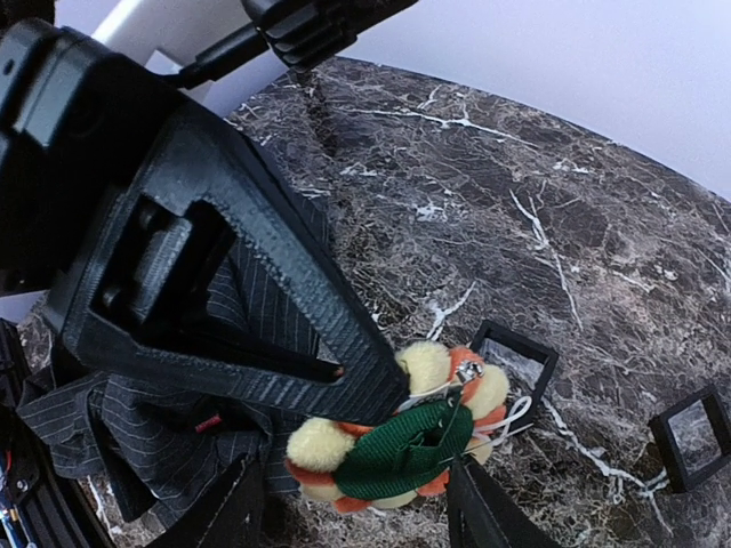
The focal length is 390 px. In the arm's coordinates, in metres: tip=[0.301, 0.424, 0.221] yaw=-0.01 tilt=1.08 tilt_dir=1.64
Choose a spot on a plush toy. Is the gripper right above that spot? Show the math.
Plush toy: pixel (354, 467)
Spot straight below the gripper: (357, 473)
Gap right in the picture ≈ 0.000 m
Gap up in the picture ≈ 0.001 m
Picture right, in the arm's axes = (cos(yaw), sin(yaw)) = (cos(-0.01), sin(-0.01)) = (1.000, -0.010)
Picture up, in the arm's axes = (-sin(yaw), cos(yaw)) = (0.010, 1.000)
Move = gap right · picture right + gap up · picture up = 0.000 · (1.000, -0.010) + 0.001 · (0.010, 1.000) = (0.000, 0.001) m
Goal = tip + move = (0.301, 0.424) + (0.000, 0.001) = (0.301, 0.425) m
Length of the move = √(0.000² + 0.001²) = 0.001 m
Lined up (within 0.02 m)? 0.001 < 0.02, so yes
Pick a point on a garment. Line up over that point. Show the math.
Garment: pixel (128, 428)
Spot straight below the gripper: (357, 473)
Gap right in the picture ≈ -0.156 m
Gap up in the picture ≈ 0.028 m
Picture right, in the arm's axes = (cos(yaw), sin(yaw)) = (cos(-0.01), sin(-0.01)) = (1.000, -0.010)
Picture up, in the arm's axes = (-sin(yaw), cos(yaw)) = (0.010, 1.000)
Move = gap right · picture right + gap up · picture up = -0.156 · (1.000, -0.010) + 0.028 · (0.010, 1.000) = (-0.156, 0.030) m
Goal = tip + move = (0.301, 0.424) + (-0.156, 0.030) = (0.145, 0.454) m
Length of the move = √((-0.156)² + 0.030²) = 0.159 m
Lined up already (within 0.02 m)? 0.159 ≥ 0.02, so no
